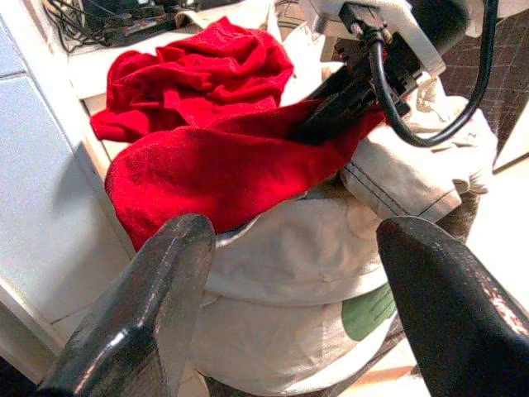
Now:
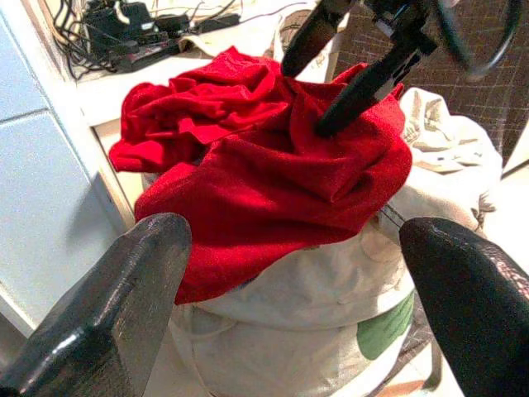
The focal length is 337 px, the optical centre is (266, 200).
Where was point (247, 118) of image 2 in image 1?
[235, 92]
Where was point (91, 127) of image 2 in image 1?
[81, 100]
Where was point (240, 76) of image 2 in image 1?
[229, 47]
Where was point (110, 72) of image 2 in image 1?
[103, 46]
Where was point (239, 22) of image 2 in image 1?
[239, 0]
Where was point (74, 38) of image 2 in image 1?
[67, 9]
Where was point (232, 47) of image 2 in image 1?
[224, 17]
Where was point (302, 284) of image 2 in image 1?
[285, 260]
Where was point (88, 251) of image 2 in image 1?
[73, 222]
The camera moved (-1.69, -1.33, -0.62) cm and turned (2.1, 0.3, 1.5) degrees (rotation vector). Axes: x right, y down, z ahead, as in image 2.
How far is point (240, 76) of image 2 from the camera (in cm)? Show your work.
Same point in image 1: (229, 47)
Lens distortion: small
Corrected for the turn = (229, 47) rotated by (-2.1, -0.3, -1.5) degrees = (224, 63)
Disparity in x = 224 - 240 = -16 px
Pixels from centre = 224 - 266 = -42 px
Depth = (focal length * move right - pixels from centre * move ahead) / disparity = (337 * (-1.69) - (-42) * (-0.62)) / (-16) = (-569.53 - 26.04) / (-16) = -595.57 / (-16) = 37.2 cm
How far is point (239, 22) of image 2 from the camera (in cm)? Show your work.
Same point in image 1: (239, 0)
Lens distortion: small
Corrected for the turn = (239, 0) rotated by (-2.1, -0.3, -1.5) degrees = (233, 17)
Disparity in x = 233 - 239 = -6 px, too small to triangulate
Estimated depth ~ 98.4 cm
